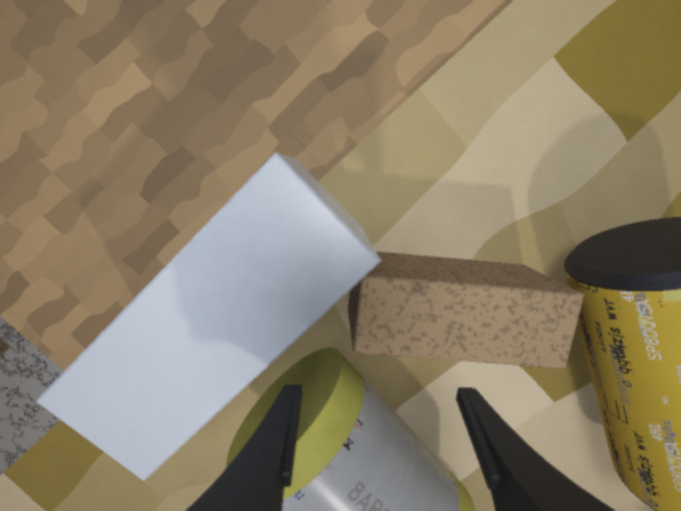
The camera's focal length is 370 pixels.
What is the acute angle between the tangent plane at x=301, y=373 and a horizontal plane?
90 deg
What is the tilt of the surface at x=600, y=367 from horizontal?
90 deg
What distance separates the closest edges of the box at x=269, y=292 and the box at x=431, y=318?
0.5 centimetres
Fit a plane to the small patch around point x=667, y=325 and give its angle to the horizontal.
40 deg
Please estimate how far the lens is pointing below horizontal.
77 deg
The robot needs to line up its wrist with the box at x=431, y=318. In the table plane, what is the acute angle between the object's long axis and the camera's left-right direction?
6 deg
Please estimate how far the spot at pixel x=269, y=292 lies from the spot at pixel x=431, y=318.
6.5 centimetres
